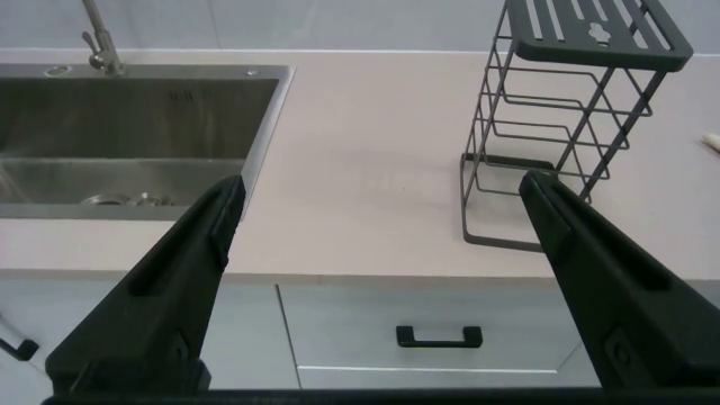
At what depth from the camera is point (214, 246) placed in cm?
10.1

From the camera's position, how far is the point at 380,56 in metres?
0.723

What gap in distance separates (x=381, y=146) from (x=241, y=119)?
1.034 ft

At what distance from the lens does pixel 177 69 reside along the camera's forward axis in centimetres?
66.1

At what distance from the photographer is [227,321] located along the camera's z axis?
0.410 metres

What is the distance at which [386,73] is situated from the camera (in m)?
0.661

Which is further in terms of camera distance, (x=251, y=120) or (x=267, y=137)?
(x=251, y=120)

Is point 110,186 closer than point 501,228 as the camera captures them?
No

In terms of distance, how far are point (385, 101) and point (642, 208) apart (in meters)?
0.365

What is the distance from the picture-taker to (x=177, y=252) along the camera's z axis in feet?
0.300

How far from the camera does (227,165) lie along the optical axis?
697 mm

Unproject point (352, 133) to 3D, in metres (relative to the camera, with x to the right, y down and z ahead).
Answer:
(-0.008, -0.102, 0.508)

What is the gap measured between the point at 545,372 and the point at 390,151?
0.375 metres

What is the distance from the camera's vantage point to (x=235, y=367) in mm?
494

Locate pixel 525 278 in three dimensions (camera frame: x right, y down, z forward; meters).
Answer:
(0.151, 0.064, 0.329)

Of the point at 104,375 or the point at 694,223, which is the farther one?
the point at 694,223

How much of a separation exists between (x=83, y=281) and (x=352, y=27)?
2.029ft
